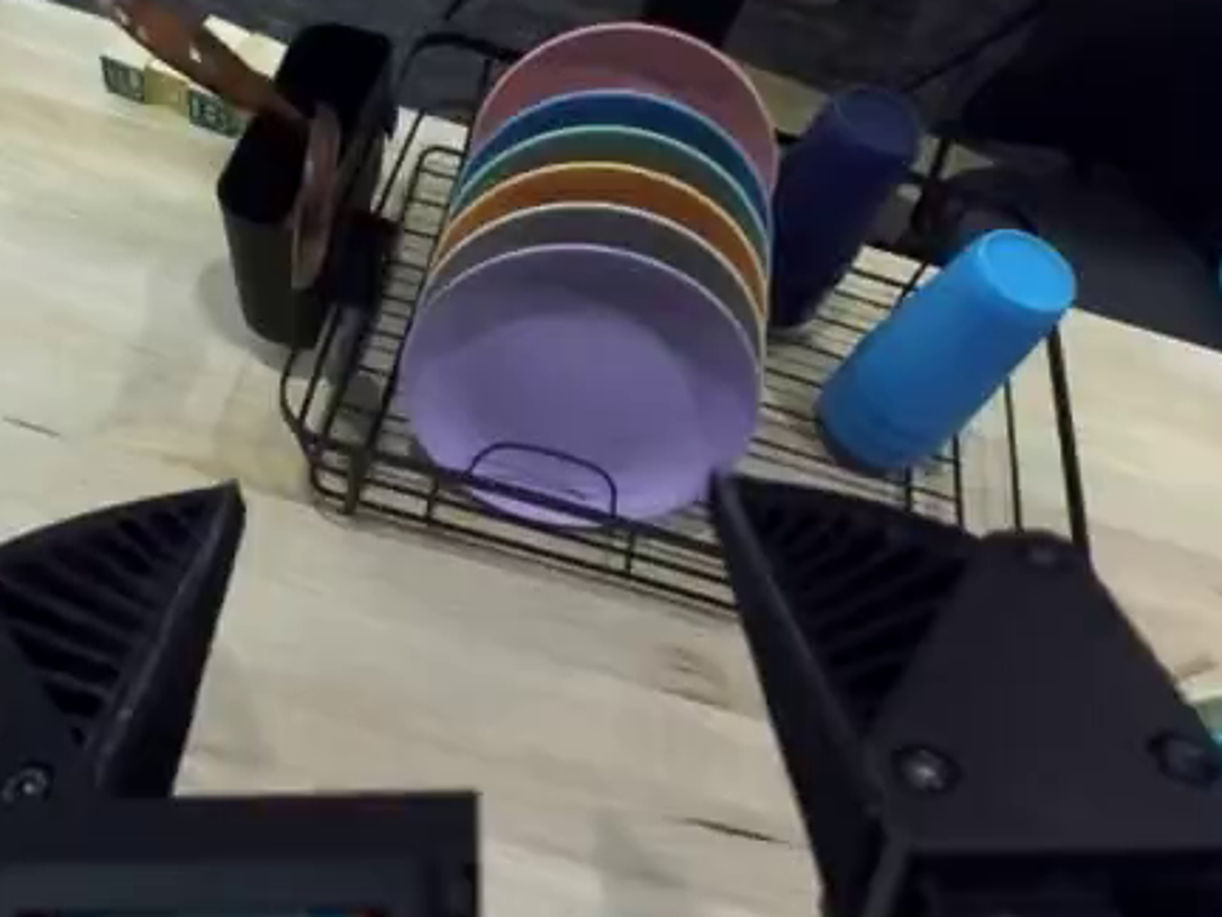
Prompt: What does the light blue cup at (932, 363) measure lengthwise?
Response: I'd put the light blue cup at (932, 363) at 16 centimeters.

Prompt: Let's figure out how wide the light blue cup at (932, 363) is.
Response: I'd say 7 centimeters.

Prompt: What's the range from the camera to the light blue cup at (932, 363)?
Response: Approximately 54 centimeters.

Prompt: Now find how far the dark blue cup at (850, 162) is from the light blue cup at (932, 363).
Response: Looks like 12 centimeters.

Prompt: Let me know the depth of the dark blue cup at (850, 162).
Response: Somewhere near 55 centimeters.

